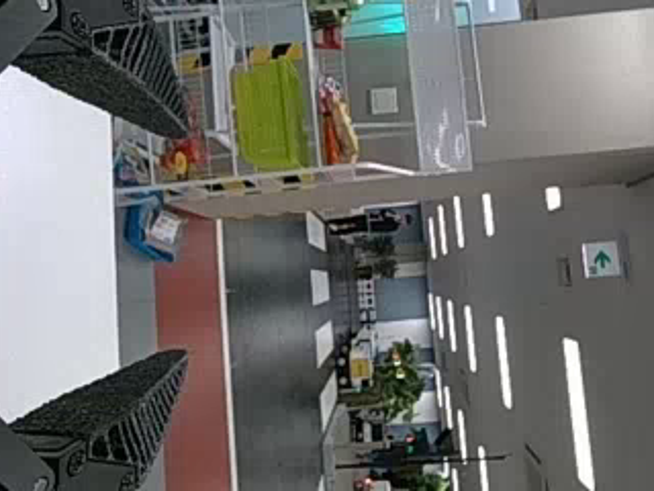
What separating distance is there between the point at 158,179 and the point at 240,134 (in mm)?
305

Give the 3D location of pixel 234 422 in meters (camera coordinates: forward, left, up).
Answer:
(3.072, 0.630, -1.209)

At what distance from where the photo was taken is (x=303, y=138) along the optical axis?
62.47 inches

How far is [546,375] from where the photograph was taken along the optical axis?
175.13 inches

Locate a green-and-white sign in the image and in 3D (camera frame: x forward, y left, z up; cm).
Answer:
[601,258], at (276.9, -180.7, -8.8)

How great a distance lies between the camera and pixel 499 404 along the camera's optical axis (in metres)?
6.495

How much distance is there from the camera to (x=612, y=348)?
3.043 metres

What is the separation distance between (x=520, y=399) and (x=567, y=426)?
151.0 centimetres

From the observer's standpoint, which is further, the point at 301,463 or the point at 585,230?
the point at 301,463

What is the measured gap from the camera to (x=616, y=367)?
3.018 meters

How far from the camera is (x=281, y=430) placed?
14.186ft

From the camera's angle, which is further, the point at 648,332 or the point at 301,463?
the point at 301,463

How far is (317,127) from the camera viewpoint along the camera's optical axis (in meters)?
1.433

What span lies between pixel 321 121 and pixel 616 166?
1711 millimetres

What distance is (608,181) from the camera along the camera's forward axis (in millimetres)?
2531

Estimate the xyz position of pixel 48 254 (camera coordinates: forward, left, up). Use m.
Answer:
(0.404, 0.244, -0.008)

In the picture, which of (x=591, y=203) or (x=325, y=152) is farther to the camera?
(x=591, y=203)

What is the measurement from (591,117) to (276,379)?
3475 millimetres
